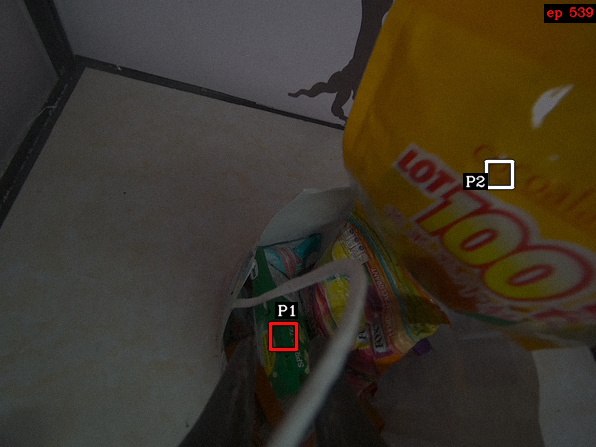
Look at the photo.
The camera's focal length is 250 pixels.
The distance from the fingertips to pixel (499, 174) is 0.092 metres.
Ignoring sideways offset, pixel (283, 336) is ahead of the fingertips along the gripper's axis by 0.078 metres.
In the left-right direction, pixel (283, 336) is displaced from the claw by 0.004 metres to the right.
